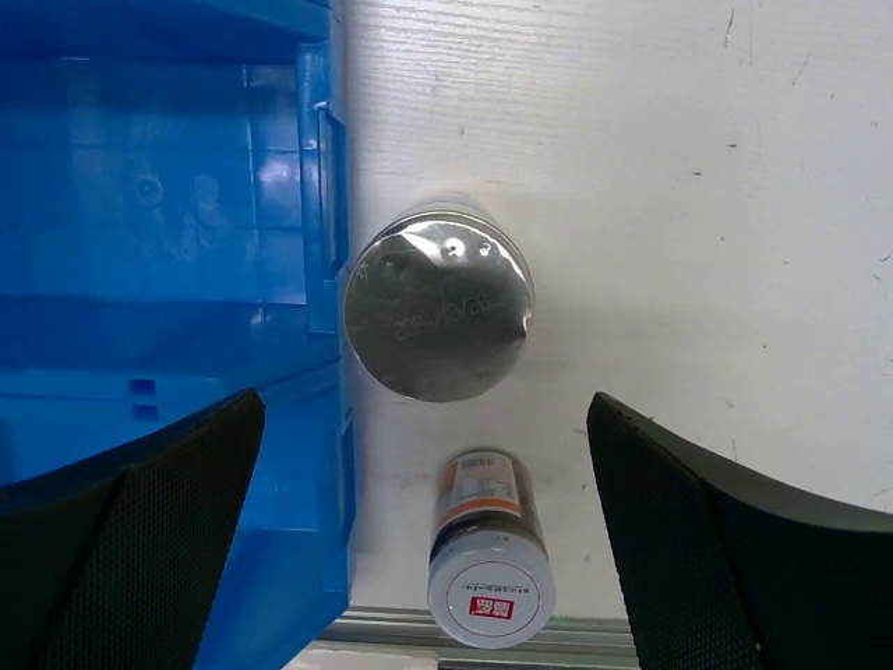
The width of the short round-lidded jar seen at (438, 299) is 0.06 meters.
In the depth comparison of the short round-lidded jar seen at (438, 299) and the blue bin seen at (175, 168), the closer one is the short round-lidded jar.
